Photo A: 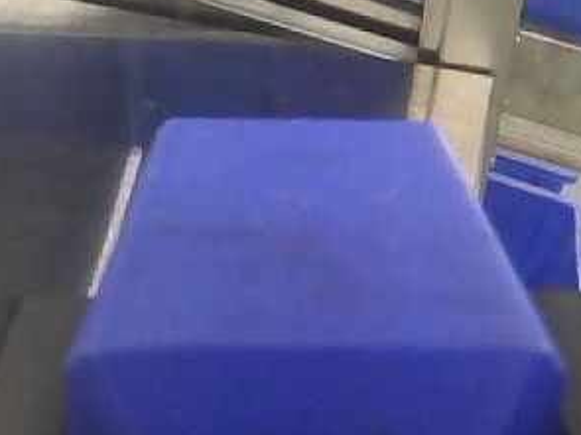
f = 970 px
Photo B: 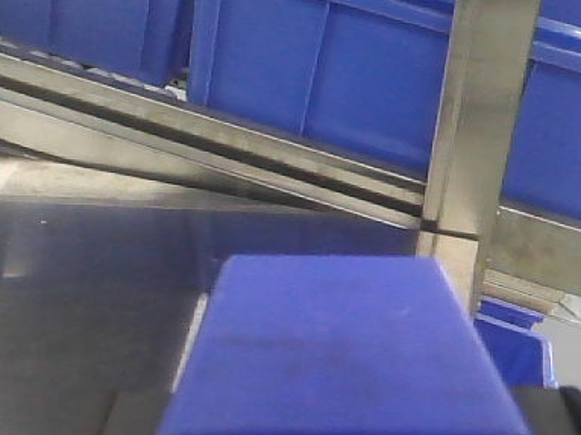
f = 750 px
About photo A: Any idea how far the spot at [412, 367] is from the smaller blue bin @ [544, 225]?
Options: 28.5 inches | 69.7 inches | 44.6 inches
44.6 inches
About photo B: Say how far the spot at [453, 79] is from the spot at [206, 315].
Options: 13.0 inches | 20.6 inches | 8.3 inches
20.6 inches
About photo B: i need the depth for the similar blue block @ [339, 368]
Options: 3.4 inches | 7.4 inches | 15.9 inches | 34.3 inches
3.4 inches
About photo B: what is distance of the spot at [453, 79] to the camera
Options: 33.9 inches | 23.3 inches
23.3 inches
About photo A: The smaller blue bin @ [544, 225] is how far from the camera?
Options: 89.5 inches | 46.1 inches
46.1 inches
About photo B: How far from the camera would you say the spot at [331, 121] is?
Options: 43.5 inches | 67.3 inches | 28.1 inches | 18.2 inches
28.1 inches
